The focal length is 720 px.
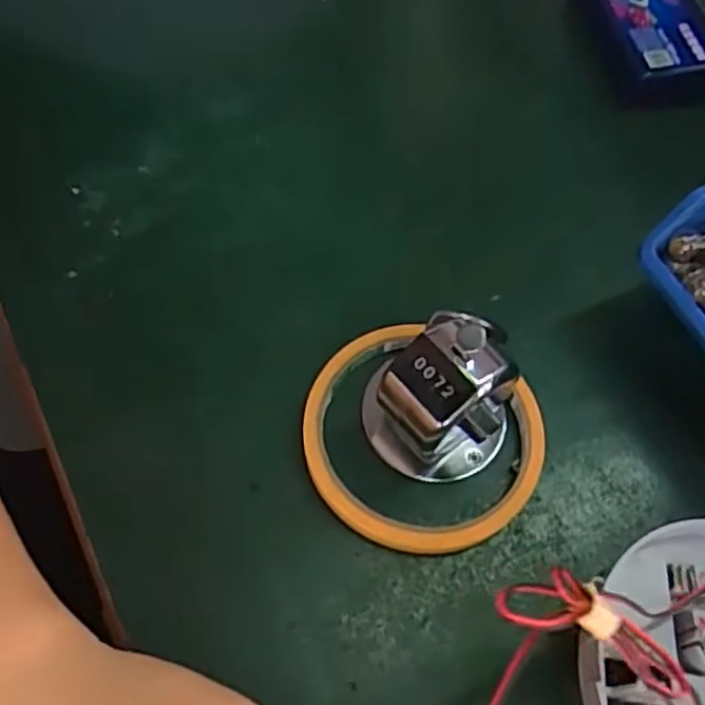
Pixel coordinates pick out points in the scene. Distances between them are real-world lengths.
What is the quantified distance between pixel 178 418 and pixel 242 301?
0.056m

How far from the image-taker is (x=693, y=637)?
0.227 m

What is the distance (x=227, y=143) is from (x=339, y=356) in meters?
0.126

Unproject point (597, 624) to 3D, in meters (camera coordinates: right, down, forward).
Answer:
(0.065, 0.072, 0.191)

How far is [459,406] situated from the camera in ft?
0.779

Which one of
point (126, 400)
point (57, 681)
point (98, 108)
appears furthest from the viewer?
point (98, 108)

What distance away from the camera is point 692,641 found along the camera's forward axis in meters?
0.227

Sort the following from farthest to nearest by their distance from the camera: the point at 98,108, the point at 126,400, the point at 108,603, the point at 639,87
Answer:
the point at 98,108 > the point at 639,87 > the point at 126,400 > the point at 108,603

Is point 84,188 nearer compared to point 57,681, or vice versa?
point 57,681

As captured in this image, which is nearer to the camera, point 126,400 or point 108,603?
point 108,603

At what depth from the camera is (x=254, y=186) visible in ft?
1.080

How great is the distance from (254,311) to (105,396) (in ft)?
0.224

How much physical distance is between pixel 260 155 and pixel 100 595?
201mm

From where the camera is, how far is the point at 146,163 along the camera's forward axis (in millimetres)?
335

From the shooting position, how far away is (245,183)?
1.082 ft

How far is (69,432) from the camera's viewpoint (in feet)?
0.900

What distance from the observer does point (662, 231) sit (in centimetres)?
26.9

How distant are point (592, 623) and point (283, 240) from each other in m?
0.200

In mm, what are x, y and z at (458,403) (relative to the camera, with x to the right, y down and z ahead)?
(35, 17, 237)

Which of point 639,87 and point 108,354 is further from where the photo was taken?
point 639,87

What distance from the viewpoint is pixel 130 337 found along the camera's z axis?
29.4cm

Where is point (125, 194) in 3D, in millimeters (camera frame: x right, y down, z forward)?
(-103, -71, 327)

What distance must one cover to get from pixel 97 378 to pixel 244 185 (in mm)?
109
